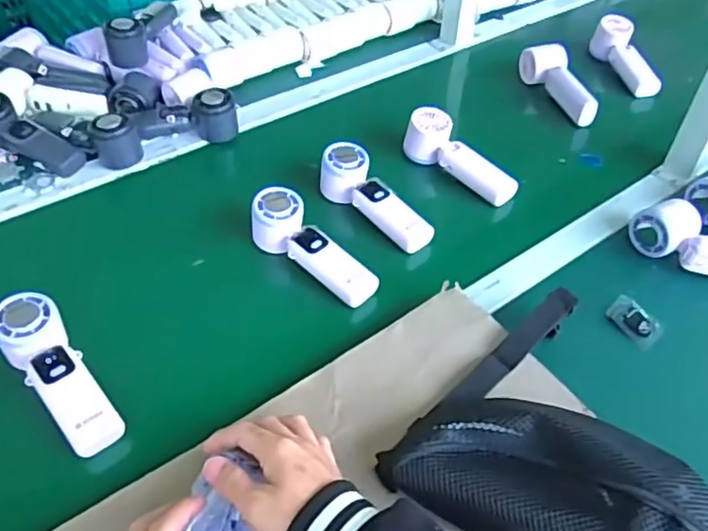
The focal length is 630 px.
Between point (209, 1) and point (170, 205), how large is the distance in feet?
1.295

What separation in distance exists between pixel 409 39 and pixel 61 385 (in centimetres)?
78.3

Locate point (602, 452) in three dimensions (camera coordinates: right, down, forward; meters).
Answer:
(0.186, 0.139, 0.468)

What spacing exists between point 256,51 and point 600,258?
57.9 cm

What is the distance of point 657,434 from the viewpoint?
1.924 feet

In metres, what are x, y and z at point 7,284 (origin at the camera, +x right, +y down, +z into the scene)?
(-0.393, 0.022, 0.711)

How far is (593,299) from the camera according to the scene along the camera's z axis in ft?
2.161

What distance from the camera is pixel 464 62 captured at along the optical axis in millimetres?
1086

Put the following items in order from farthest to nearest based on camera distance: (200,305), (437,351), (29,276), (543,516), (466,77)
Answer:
(466,77) > (200,305) > (29,276) > (437,351) > (543,516)

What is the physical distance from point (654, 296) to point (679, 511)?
0.317 m

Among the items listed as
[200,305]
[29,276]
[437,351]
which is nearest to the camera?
[437,351]

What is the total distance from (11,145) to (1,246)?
0.505 feet

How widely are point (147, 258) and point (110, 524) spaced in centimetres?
43.4

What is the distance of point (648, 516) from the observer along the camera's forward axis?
1.417 ft

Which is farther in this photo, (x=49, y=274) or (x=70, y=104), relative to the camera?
(x=70, y=104)

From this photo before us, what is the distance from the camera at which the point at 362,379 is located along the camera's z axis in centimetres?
57.6

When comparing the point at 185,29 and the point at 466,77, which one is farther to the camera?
the point at 466,77

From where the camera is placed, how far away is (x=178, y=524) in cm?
43.1

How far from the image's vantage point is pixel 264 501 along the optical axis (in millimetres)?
430

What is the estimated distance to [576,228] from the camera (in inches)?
29.51

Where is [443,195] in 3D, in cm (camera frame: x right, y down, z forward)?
(12.0, -9.4, 84.3)

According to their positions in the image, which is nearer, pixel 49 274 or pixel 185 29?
pixel 49 274

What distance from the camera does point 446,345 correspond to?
1.964 feet
